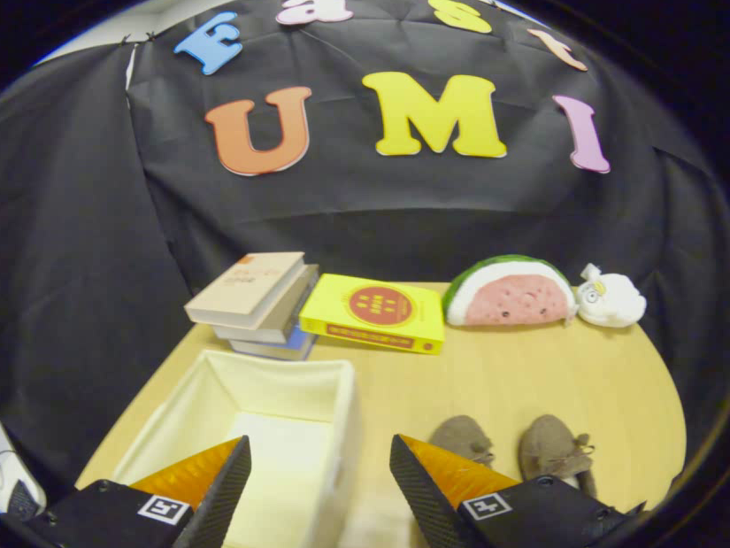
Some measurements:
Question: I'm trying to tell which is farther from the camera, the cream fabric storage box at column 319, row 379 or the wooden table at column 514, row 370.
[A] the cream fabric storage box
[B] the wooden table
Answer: [B]

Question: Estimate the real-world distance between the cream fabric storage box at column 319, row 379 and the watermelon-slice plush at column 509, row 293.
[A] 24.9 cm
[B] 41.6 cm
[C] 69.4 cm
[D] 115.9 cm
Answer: [B]

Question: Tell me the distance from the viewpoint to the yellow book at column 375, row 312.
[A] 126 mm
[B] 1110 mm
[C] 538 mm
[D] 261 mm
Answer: [C]

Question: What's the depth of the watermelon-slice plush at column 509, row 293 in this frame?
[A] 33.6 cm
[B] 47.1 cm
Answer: [B]

